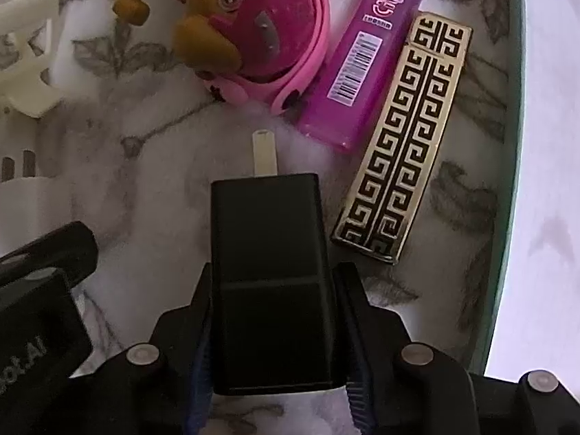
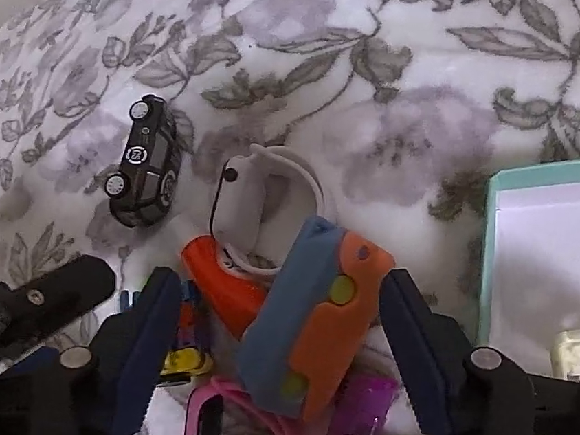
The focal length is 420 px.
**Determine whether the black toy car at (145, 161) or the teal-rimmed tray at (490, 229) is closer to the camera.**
teal-rimmed tray

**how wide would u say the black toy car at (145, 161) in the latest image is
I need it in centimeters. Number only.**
3.2

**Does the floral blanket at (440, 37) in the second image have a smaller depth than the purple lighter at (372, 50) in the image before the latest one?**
no

